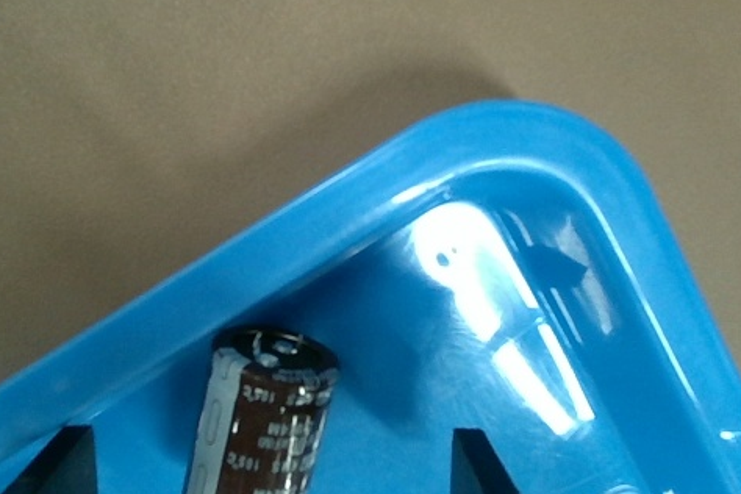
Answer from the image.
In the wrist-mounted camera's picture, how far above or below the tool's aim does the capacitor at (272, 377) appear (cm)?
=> Up 3.6 centimeters.
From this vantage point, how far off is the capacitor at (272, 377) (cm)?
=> 12.7 centimeters.
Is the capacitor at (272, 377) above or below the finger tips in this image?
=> Above.
